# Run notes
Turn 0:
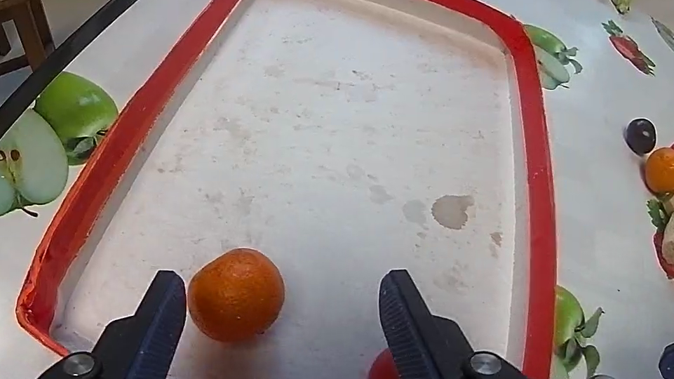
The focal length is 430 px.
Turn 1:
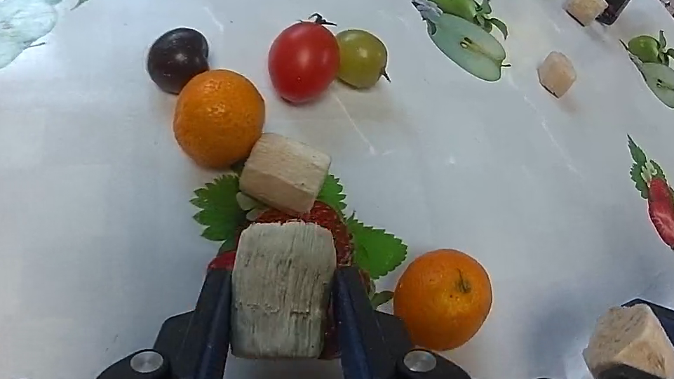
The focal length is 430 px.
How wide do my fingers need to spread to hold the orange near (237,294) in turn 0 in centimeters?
4cm or so.

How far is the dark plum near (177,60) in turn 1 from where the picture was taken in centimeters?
Approximately 16cm.

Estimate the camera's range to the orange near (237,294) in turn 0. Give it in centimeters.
Roughly 14cm from the viewpoint.

